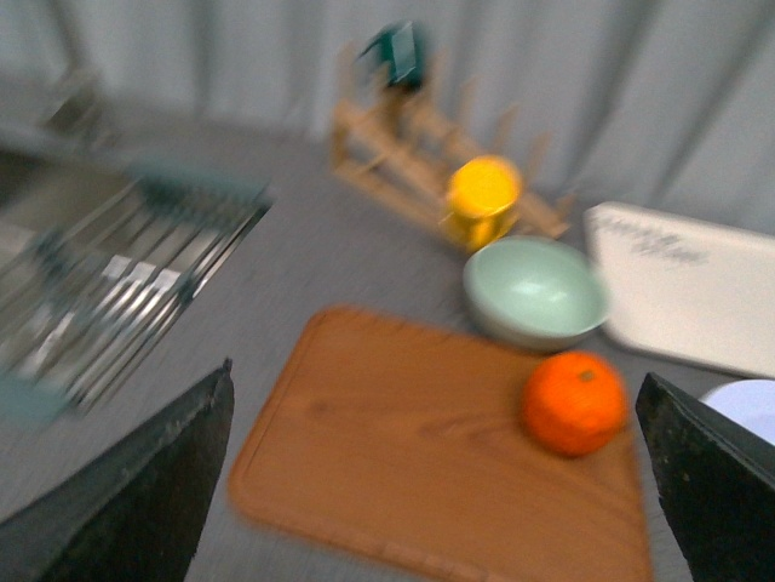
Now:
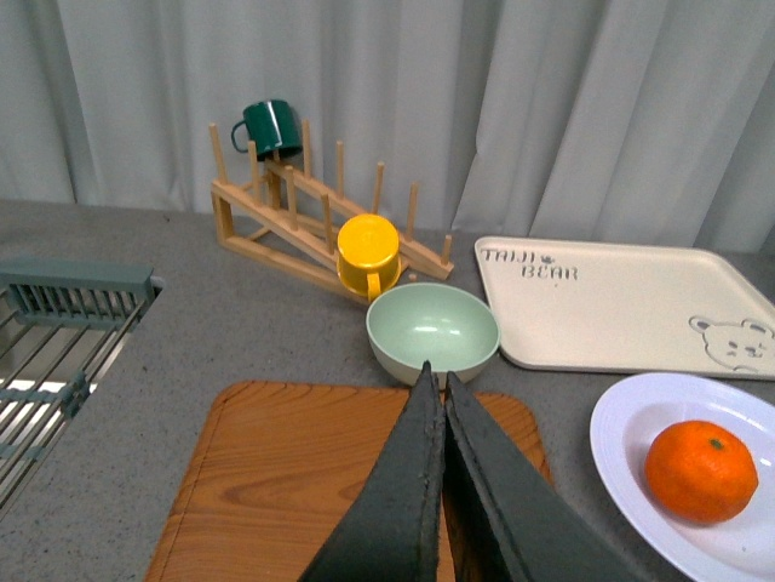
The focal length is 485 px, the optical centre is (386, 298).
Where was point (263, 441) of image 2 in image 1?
[351, 366]
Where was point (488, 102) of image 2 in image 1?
[645, 52]
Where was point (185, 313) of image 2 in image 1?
[292, 231]
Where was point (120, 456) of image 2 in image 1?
[221, 352]
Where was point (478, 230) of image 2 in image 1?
[602, 194]
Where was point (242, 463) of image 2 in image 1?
[329, 382]
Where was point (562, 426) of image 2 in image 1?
hidden
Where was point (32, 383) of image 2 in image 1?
[153, 268]
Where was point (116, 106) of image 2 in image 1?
[254, 15]
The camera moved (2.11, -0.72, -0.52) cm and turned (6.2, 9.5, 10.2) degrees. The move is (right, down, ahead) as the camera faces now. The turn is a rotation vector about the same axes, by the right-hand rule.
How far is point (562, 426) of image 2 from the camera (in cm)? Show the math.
Match in image 1: hidden, so can't triangulate
Depth by eye ≈ 47.1 cm
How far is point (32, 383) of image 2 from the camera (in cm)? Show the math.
Match in image 1: (153, 268)
Lens distortion: small
Corrected for the turn = (153, 268) rotated by (-6.2, -9.5, -10.2) degrees = (47, 374)
Disparity in x = 47 - 32 = 15 px
Pixels from centre = 47 - 386 = -339 px
Depth = (focal length × move right - pixels from centre × move ahead) / disparity = (485 × 2.11 - (-339) × (-0.52)) / 15 = (1023.35 - 176.28) / 15 = 847.07 / 15 = 56.5 cm
